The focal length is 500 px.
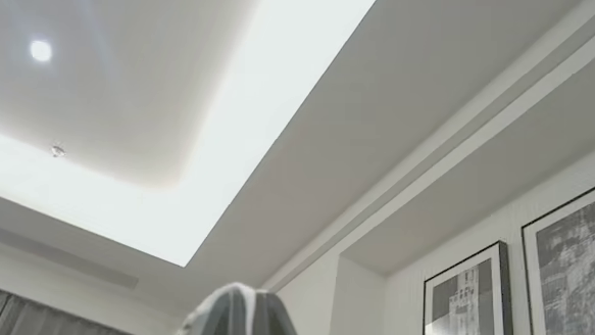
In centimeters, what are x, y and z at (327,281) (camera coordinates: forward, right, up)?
(240.3, 14.6, -55.1)

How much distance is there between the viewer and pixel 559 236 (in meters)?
1.66

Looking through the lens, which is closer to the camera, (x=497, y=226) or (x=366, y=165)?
(x=497, y=226)

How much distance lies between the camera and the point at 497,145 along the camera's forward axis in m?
1.84

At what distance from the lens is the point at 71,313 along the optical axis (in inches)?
132.03

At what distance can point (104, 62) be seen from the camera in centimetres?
226.3

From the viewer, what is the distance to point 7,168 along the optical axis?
2.86 metres

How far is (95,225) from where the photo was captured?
304.4 cm

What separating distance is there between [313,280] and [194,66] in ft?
3.86

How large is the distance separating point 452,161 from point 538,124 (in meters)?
0.31

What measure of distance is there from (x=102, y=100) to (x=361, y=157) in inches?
49.31

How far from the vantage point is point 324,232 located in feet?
8.63

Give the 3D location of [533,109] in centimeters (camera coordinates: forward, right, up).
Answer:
(172.3, 74.4, 17.3)

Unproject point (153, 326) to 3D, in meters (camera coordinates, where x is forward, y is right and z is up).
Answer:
(3.591, -1.094, -1.197)

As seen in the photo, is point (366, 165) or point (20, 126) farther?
point (20, 126)

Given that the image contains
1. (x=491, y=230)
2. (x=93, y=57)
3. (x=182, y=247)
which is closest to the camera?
(x=491, y=230)

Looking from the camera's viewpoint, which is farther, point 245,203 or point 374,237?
point 245,203

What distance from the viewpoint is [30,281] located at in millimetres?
3336

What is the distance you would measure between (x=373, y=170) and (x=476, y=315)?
2.656ft

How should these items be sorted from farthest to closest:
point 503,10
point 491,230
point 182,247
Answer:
point 182,247
point 491,230
point 503,10

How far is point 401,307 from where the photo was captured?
2235 mm

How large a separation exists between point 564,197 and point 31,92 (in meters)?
2.34

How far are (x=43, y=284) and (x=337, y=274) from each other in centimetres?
229.6
